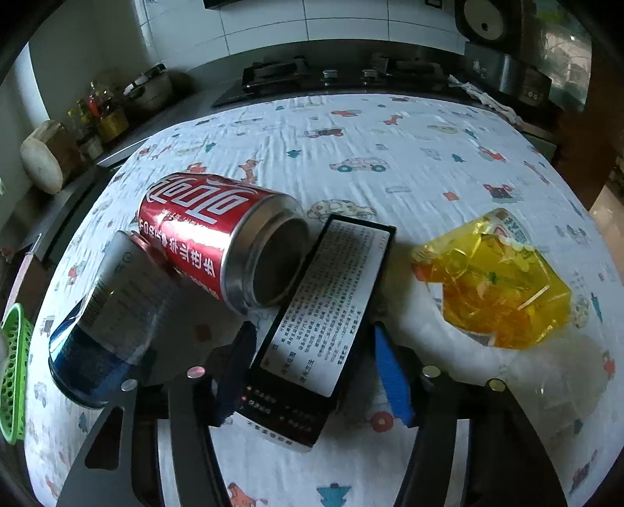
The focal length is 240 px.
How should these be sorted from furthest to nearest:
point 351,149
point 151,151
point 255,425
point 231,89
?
point 231,89 → point 151,151 → point 351,149 → point 255,425

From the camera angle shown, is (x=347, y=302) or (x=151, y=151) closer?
(x=347, y=302)

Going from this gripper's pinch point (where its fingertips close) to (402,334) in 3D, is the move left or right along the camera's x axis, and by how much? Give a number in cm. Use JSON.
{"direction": "right", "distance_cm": 4.9}

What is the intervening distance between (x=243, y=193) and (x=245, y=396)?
93mm

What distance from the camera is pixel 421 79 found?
51.6 cm

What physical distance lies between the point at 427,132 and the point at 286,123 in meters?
0.198

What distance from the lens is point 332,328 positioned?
0.111 meters

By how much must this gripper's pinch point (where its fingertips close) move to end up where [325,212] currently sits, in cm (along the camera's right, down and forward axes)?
(0.9, -7.7, 5.3)

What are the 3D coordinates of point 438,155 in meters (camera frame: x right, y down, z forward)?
(0.142, -0.122, 0.220)

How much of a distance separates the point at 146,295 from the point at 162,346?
0.155 feet

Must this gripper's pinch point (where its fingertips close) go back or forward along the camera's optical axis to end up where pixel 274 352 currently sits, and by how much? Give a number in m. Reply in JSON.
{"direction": "back", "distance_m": 0.021}

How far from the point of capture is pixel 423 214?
17.1 cm

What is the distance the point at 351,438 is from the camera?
96 millimetres

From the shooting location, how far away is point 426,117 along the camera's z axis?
0.291m

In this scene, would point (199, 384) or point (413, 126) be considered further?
point (413, 126)

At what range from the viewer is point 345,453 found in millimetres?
91

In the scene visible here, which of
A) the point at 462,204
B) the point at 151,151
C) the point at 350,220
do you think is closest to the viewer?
the point at 350,220

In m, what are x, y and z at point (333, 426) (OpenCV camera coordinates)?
(0.011, 0.081, 0.100)

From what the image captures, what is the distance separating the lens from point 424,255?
0.140 metres

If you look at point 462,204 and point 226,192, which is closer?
point 226,192

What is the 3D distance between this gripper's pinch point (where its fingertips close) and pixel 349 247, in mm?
51

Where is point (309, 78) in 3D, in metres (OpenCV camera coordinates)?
(-0.005, -0.550, 0.549)

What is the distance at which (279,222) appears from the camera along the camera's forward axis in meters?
0.103

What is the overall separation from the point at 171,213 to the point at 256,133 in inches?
9.52

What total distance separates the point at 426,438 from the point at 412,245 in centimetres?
13.2

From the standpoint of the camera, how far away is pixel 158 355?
0.129m

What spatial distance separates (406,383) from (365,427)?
50 millimetres
